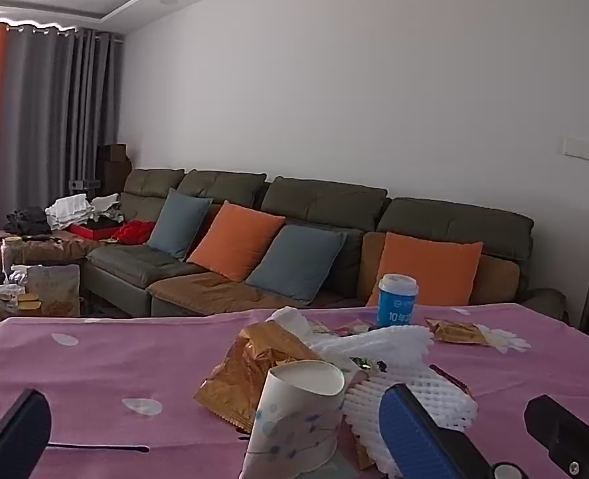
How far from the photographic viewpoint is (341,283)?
1703 millimetres

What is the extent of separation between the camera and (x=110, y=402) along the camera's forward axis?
0.284 metres

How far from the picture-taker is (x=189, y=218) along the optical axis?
2205mm

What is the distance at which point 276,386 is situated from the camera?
226 mm

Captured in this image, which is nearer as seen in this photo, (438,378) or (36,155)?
(438,378)

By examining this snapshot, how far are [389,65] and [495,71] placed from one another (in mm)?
550

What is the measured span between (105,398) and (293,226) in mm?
1560

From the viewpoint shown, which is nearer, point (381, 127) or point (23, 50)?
point (381, 127)

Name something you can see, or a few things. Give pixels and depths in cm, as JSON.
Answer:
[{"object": "tipped paper cup", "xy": [299, 425], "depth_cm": 22.5}, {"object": "pink floral tablecloth", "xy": [110, 379], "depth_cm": 31.9}]

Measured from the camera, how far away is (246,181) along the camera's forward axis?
7.491 ft

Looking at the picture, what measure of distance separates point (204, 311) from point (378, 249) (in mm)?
727

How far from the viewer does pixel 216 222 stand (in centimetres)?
209.4

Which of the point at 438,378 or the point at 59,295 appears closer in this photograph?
the point at 438,378

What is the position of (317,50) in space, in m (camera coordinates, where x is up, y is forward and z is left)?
(1.073, 2.151, -0.167)

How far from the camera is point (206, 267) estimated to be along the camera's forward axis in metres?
1.978

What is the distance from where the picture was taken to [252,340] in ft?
0.967

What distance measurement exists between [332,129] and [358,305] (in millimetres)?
989

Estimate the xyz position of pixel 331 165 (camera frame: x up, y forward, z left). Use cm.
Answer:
(39.0, 212.4, -20.2)
